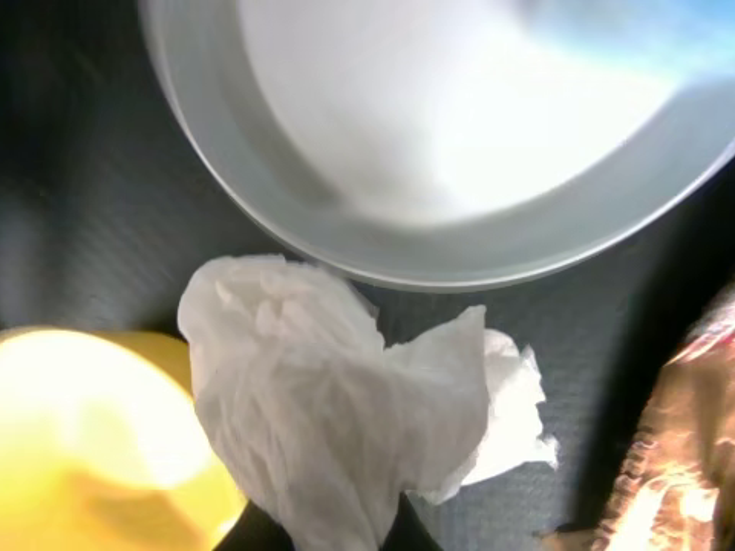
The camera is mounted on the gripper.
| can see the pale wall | False. |
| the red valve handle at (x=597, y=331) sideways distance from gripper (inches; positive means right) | Red valve handle not found. |
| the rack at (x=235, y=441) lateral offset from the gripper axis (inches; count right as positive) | Rack not visible. |
| the white plate at (x=457, y=123) offset from gripper (L/R) (inches; positive means right) | +1.7 |
